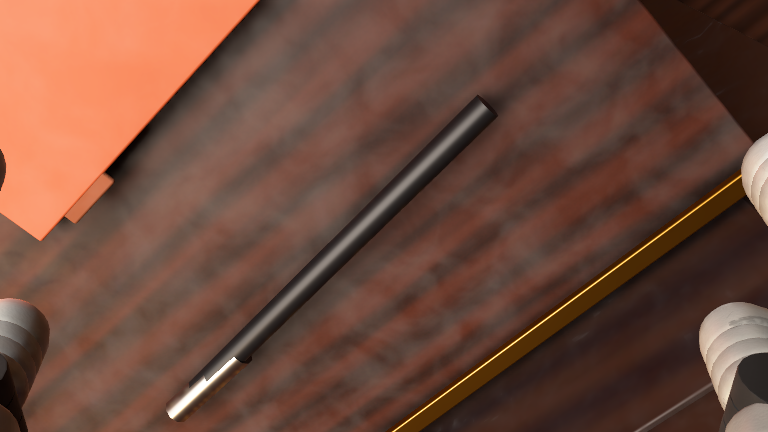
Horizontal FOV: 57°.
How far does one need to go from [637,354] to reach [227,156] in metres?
0.333

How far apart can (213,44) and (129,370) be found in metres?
0.315

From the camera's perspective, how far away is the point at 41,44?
461 millimetres

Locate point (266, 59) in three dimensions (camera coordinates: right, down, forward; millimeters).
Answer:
(-82, -109, 495)

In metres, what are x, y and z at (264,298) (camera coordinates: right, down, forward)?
(-0.099, 0.068, 0.586)

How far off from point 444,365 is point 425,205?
6.19 inches

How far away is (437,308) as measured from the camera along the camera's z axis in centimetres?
59.1

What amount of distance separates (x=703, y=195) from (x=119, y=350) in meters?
0.496

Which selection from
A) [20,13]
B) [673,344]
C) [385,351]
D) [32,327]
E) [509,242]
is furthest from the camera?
[385,351]

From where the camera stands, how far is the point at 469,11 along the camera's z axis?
479mm

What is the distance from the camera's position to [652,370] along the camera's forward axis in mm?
491

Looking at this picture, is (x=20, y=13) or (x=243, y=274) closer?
(x=20, y=13)

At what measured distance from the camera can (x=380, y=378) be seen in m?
0.625

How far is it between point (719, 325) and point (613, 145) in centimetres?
40.6

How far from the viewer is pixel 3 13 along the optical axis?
452mm

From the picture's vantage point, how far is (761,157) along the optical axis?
0.121 meters

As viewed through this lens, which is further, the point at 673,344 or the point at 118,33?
the point at 673,344

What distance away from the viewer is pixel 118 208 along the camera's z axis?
0.548 m

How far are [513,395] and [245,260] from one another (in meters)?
0.246

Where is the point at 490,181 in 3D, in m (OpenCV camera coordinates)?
(0.081, -0.026, 0.537)

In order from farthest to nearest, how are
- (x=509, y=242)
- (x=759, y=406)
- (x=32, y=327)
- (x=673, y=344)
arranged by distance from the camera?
1. (x=509, y=242)
2. (x=673, y=344)
3. (x=32, y=327)
4. (x=759, y=406)

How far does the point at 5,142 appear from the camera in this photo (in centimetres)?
49.2

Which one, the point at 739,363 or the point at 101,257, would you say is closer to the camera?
the point at 739,363
